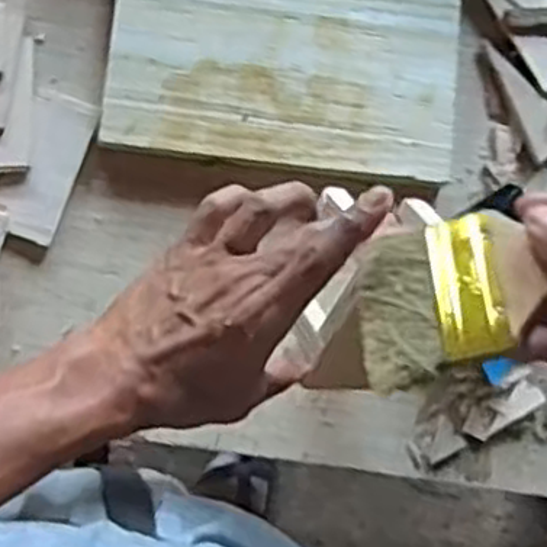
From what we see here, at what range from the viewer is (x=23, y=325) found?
60.3 cm

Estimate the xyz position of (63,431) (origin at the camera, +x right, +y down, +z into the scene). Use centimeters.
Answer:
(-9.7, 7.2, 43.3)

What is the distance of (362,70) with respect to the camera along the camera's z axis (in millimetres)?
637

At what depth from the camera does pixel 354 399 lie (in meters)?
0.62

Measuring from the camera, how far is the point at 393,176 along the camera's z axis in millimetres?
638

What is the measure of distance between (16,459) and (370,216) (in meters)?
0.20

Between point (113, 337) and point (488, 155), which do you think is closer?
point (113, 337)

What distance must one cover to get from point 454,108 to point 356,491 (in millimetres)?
912

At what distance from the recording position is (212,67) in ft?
2.04

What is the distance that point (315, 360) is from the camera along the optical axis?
53.2cm

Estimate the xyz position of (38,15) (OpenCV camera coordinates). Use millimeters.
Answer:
(-160, -176, 622)

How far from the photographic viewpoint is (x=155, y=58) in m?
0.62

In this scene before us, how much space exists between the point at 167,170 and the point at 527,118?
0.25 meters

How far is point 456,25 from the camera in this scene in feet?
2.14

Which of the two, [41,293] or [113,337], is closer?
[113,337]

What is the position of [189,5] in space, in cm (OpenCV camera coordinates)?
(-5.7, -18.2, 62.4)

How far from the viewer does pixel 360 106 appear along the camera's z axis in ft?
2.08

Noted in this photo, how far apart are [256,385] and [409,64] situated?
0.27m

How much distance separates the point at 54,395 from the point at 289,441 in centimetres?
21.9

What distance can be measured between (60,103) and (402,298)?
292 mm
